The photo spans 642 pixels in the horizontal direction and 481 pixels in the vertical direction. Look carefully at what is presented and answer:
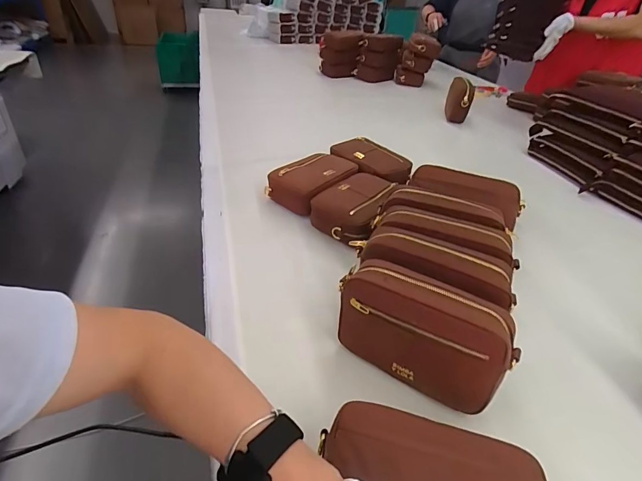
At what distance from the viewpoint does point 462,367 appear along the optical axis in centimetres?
40.8

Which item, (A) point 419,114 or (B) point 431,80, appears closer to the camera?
(A) point 419,114

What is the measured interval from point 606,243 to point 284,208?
2.208ft

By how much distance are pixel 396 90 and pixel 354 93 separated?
0.563 ft

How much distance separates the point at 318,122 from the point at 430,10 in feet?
3.165

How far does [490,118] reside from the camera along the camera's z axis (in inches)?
49.23

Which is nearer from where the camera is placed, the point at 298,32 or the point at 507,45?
the point at 507,45

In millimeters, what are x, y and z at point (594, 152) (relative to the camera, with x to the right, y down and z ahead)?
(648, -210, 868)

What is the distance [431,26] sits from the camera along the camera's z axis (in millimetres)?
1845

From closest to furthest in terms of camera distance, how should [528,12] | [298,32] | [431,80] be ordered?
[528,12] → [431,80] → [298,32]

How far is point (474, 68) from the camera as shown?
69.15 inches

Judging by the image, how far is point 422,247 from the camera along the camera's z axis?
47.5 cm

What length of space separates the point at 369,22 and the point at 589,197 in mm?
1867

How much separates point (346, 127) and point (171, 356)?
140.1 cm

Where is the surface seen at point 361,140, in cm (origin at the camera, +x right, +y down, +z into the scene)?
(9.9, -24.9, 89.5)

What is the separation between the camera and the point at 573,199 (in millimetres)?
877

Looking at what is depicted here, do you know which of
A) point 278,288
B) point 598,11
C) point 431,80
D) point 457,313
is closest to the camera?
point 457,313

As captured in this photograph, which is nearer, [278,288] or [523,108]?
[278,288]

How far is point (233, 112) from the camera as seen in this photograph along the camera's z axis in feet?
5.163

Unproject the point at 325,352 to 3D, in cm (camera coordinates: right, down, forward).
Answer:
(0.6, 15.4, 51.9)

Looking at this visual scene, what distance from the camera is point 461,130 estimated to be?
3.959 ft

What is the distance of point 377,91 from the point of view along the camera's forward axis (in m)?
1.471

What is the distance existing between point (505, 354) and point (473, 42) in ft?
6.991
